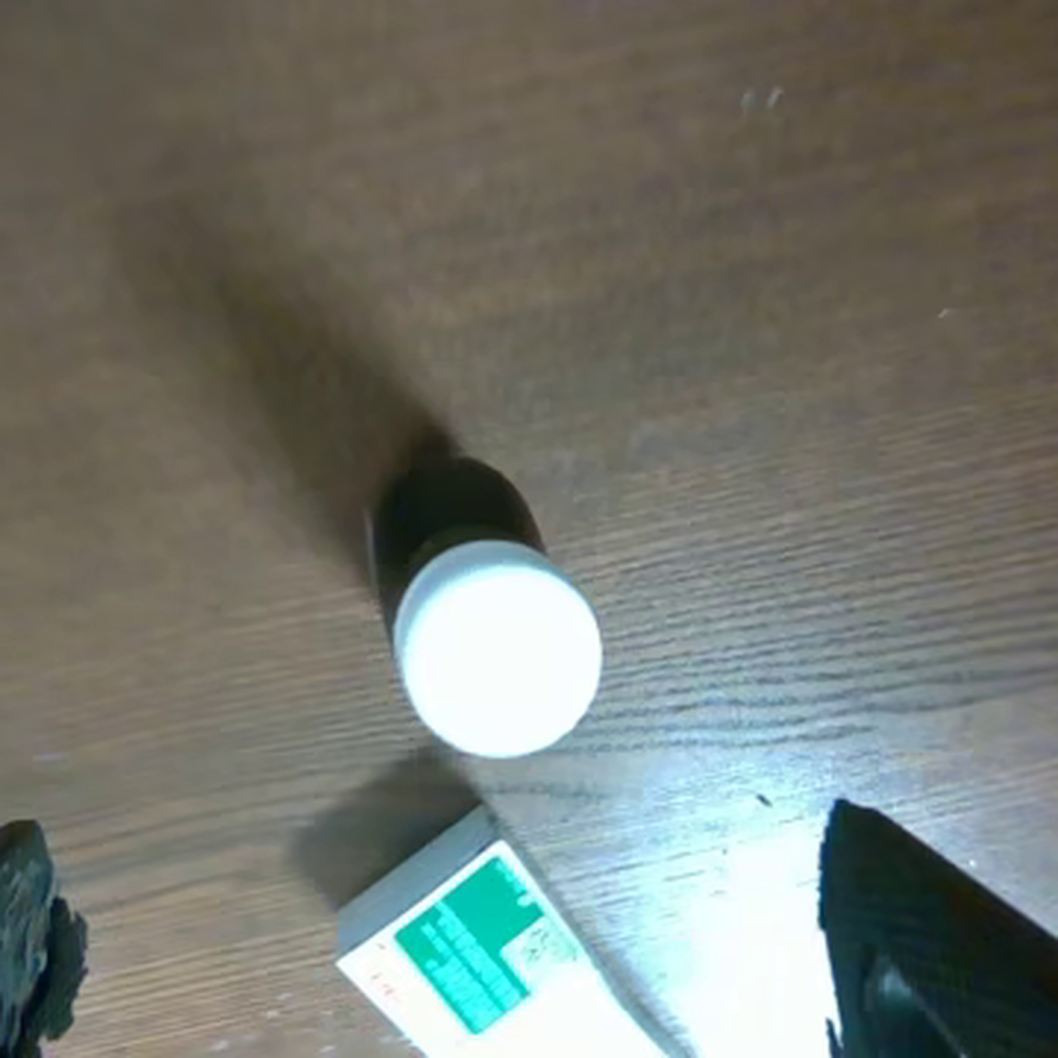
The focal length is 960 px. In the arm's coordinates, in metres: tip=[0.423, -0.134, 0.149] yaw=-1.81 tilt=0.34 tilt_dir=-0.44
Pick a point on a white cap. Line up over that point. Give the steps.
White cap: pixel (498, 627)
Spot straight below the gripper: (361, 599)
Gap right in the image ~ 0.017 m
Gap up in the image ~ 0.015 m (as if seen from straight overhead; perspective puts the point's pixel below the landing spot)
Image right, in the arm's axes = (cos(yaw), sin(yaw)) = (cos(-1.81), sin(-1.81)) = (-0.237, -0.972)
Image up, in the arm's axes = (-sin(yaw), cos(yaw)) = (0.972, -0.237)
Move = gap right * image right + gap up * image up = 0.017 * (-0.237, -0.972) + 0.015 * (0.972, -0.237) = (0.011, -0.020) m
New position = tip + move = (0.423, -0.134) + (0.011, -0.020) = (0.434, -0.154) m
Length of the move = sqrt(0.011**2 + (-0.020)**2) = 0.023 m
Lined up before moving (within 0.02 m)? 0.023 >= 0.02, so no
